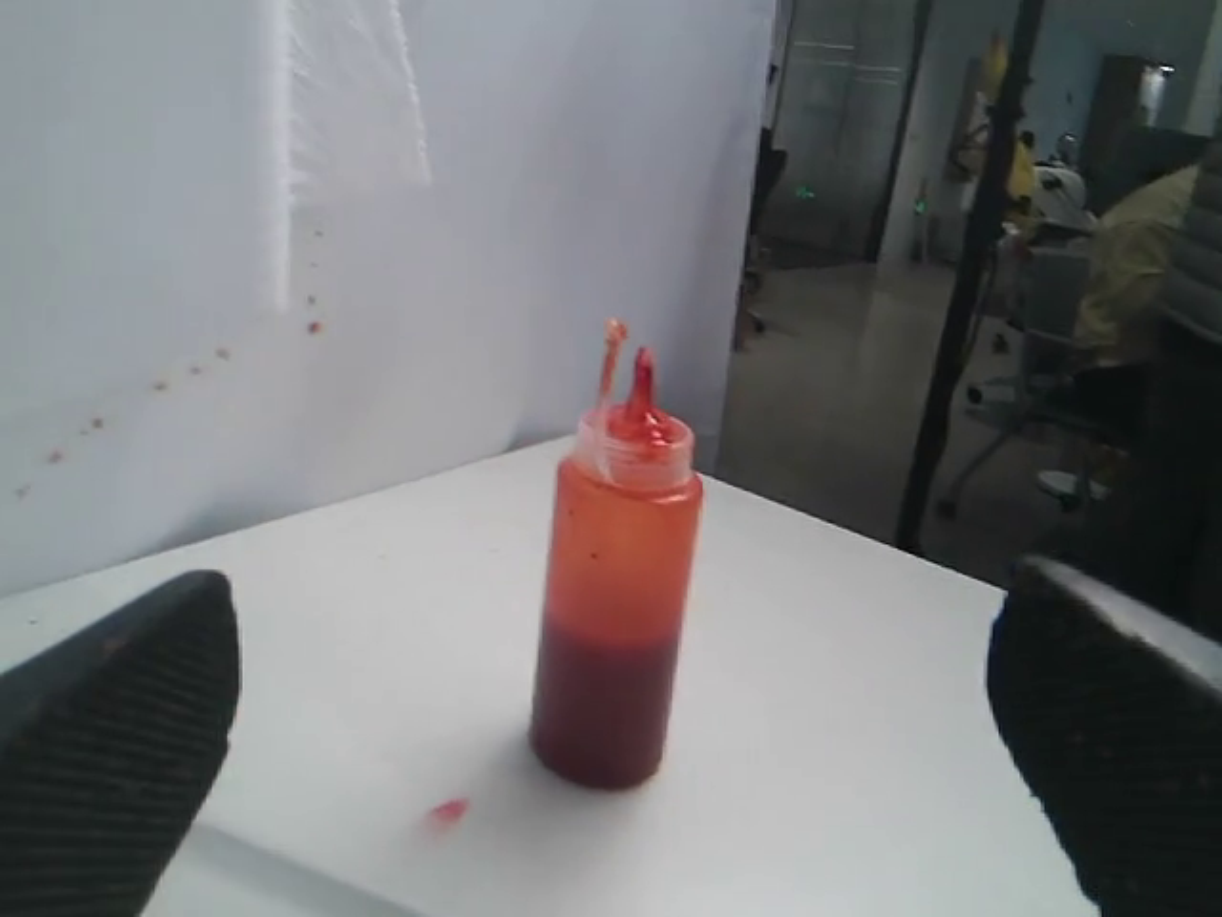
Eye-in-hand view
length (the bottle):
21 centimeters
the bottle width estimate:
7 centimeters
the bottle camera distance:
41 centimeters
